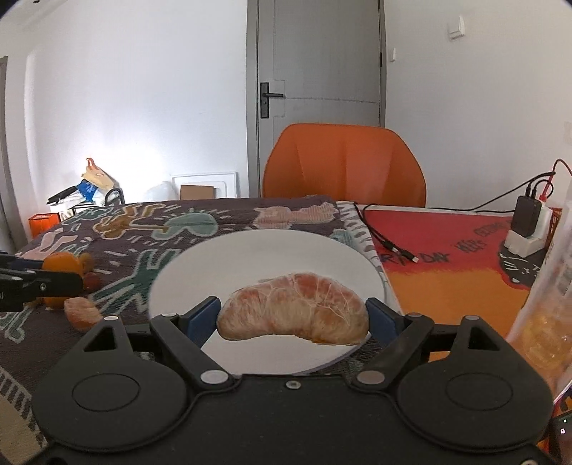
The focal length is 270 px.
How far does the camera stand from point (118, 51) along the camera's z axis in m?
1.26

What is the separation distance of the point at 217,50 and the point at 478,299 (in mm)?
1815

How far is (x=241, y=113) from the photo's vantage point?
1.54 m

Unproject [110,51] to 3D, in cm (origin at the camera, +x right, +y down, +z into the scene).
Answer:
(-135.4, -136.9, 124.6)

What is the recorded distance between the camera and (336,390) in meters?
0.05

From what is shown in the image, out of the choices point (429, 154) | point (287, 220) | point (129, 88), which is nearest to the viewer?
point (287, 220)

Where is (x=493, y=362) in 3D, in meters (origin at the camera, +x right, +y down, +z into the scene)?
(0.054, 0.034, 0.051)

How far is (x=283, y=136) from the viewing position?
28.96 inches

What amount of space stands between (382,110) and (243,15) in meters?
1.12

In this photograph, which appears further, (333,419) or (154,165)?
(154,165)

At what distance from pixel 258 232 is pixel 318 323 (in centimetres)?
20.6

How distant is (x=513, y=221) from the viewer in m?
0.35

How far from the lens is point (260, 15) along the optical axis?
1.25m

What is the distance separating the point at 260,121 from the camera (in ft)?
5.14

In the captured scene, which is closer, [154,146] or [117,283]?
[117,283]

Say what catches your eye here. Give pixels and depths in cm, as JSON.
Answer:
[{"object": "white plate", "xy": [272, 250], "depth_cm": 30.3}, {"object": "peeled citrus segment", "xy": [294, 313], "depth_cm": 12.3}, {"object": "red mat", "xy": [447, 250], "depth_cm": 36.3}]

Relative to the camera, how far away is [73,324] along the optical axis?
18.8 cm

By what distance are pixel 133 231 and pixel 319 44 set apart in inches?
62.79
